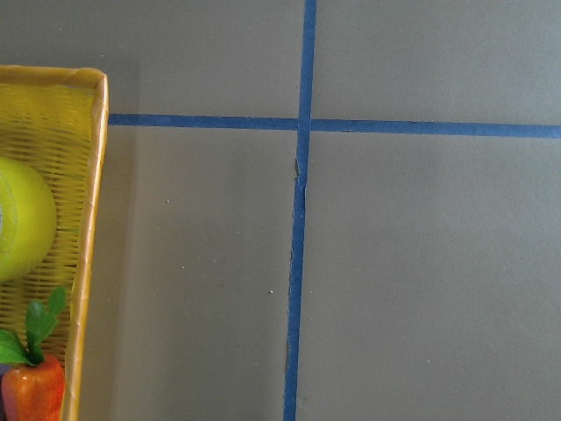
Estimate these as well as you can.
Give me the range from the camera to the point at (333,353). Report lengths in centimetres. No need to be exact.
34
Could you estimate how far the point at (505,171) is from the camera? Report lengths in centimetres. No need to be exact.
33
Give me the range from the camera to the point at (495,274). Report lengths in centimetres. No need to be exact.
33
